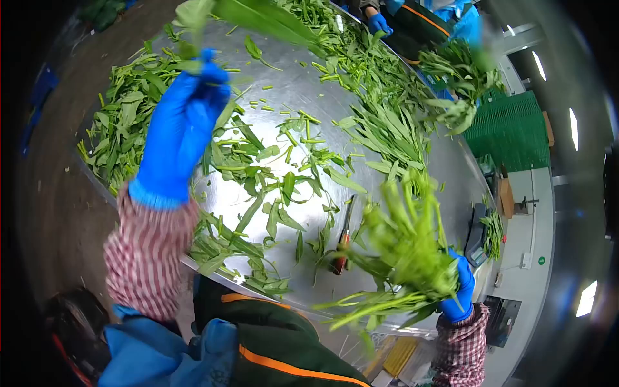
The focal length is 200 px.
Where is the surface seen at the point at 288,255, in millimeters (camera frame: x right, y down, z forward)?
(-73, 160, 476)

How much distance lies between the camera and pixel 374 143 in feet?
2.033

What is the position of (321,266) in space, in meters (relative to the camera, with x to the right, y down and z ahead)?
(0.012, 0.201, 0.507)

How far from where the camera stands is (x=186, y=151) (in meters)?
0.159

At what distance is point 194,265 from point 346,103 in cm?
63.3

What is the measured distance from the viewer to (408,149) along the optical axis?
636 mm

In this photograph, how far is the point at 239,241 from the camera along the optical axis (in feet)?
1.374

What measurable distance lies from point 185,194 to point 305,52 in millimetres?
612

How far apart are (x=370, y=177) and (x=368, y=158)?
61 millimetres

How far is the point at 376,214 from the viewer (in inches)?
8.58

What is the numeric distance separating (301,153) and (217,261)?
1.122ft

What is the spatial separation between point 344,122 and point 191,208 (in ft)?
1.672

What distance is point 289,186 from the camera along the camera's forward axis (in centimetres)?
47.8

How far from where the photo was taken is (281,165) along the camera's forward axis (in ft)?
1.603

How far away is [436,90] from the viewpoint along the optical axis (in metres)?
2.359

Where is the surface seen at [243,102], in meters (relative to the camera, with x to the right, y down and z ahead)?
(-0.193, -0.235, 0.460)

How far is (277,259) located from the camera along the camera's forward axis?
0.466 meters
